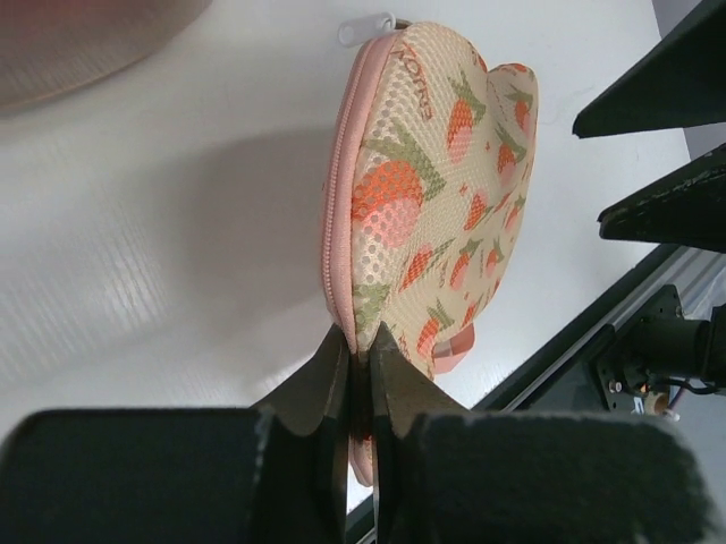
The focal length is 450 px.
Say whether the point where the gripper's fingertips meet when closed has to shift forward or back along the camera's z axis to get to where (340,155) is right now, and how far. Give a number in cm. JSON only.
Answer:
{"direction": "back", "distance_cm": 3.1}

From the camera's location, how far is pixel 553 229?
1.426 ft

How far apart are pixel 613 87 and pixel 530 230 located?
213 millimetres

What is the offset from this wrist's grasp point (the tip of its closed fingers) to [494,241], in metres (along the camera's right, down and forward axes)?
(0.070, -0.037, 0.087)

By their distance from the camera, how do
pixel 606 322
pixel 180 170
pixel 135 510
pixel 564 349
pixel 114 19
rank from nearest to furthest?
pixel 135 510 < pixel 114 19 < pixel 180 170 < pixel 564 349 < pixel 606 322

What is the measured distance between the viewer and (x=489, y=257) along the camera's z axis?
240 millimetres

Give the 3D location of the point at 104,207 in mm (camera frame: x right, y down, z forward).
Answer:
(-136, -37, 230)

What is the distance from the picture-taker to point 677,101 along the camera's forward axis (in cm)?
20.8

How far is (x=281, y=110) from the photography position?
287mm

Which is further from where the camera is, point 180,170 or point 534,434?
point 180,170

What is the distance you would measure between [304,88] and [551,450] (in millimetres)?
304

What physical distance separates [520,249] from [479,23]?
206mm

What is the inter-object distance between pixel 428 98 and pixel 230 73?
0.183 m

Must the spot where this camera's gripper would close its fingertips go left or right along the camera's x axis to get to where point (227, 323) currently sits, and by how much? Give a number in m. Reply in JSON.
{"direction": "left", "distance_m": 0.080}

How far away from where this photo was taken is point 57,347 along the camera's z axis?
0.709 feet

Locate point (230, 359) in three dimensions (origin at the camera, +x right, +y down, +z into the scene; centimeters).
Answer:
(-7.9, 4.7, 26.1)

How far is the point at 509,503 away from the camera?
0.097 ft

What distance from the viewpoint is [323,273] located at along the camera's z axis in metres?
0.116

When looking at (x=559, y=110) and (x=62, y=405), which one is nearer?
(x=62, y=405)

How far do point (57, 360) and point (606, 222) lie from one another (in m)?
0.258

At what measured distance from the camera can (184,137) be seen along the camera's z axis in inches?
9.95

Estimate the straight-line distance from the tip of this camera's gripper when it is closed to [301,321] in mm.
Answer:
143

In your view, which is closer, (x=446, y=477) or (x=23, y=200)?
(x=446, y=477)

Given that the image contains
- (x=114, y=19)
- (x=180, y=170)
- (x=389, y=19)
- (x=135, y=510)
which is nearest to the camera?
(x=135, y=510)

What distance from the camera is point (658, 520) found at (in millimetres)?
29

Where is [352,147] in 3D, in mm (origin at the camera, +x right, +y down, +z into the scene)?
(-4, -35, 118)

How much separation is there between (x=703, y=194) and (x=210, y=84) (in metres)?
0.252
